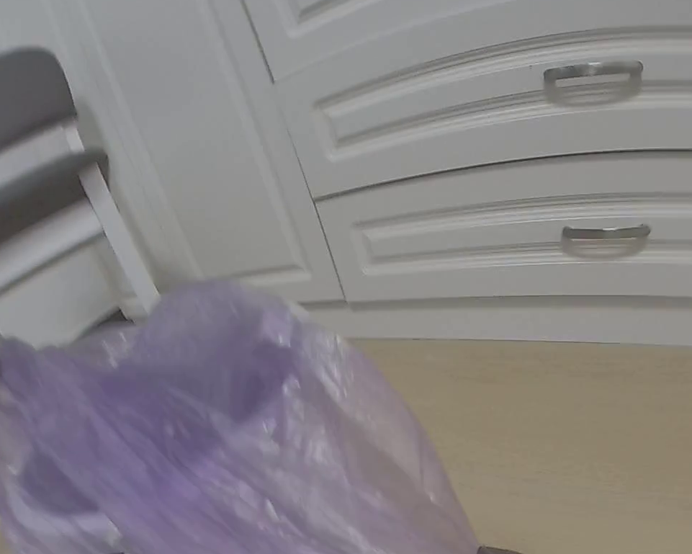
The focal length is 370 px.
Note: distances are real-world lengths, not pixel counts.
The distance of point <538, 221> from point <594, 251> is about 8.0 cm.
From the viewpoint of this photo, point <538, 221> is 46.4 cm away.
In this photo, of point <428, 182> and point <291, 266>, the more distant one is point <291, 266>.
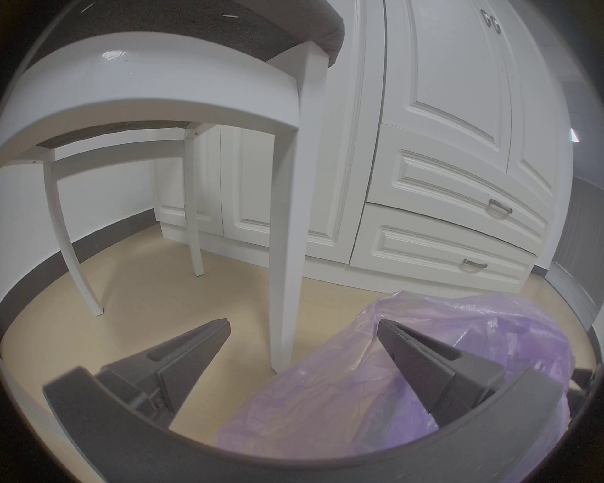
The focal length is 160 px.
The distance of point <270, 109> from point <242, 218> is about 42.1 cm.
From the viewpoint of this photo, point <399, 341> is 6.7 cm away.
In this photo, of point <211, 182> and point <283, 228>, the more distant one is point <211, 182>.
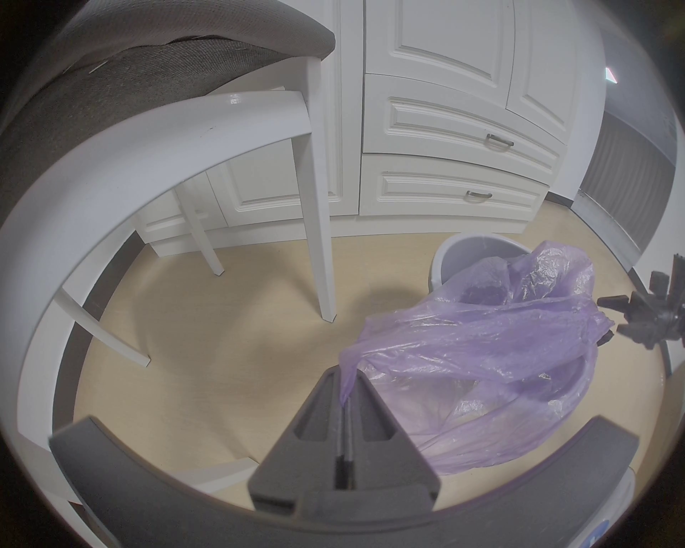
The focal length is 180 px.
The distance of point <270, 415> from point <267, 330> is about 17.9 cm.
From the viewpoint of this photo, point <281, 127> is 11.0 cm away.
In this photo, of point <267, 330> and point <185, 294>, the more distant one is point <185, 294>.
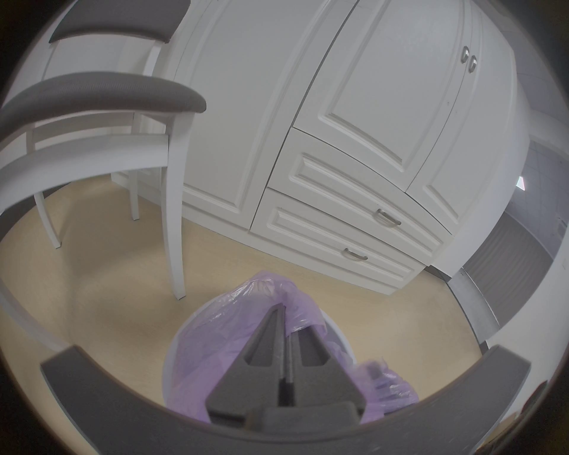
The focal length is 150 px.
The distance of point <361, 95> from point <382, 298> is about 84.8 cm.
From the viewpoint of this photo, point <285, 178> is 42.8 cm away.
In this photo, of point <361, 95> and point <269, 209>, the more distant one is point <269, 209>.
